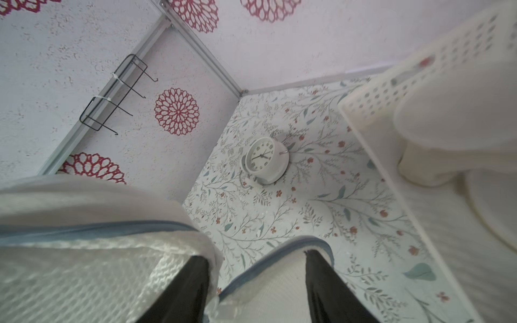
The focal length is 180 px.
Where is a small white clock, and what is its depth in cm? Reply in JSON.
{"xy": [264, 159], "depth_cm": 46.3}
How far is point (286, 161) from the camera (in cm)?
45.7
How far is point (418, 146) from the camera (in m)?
0.283
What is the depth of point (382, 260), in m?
0.268
